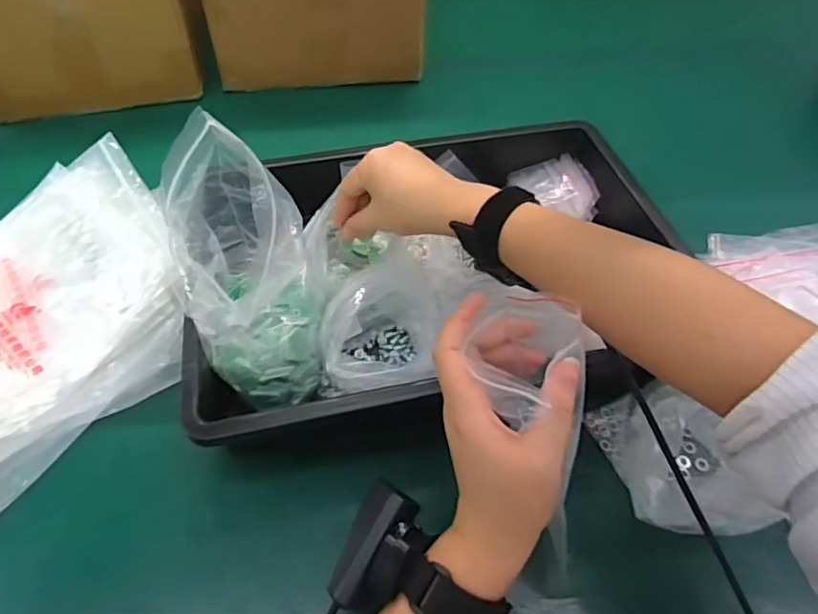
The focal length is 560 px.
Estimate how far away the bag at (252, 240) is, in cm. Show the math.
Endpoints: (200, 107), (283, 406)
Actual size ≈ 24.8 cm
Size in the image = √((283 − 200)² + (406 − 107)²) = 310 px
Distance from the camera = focal length × actual size ÷ size in the image = 560 × 24.8 ÷ 310 = 44.8 cm
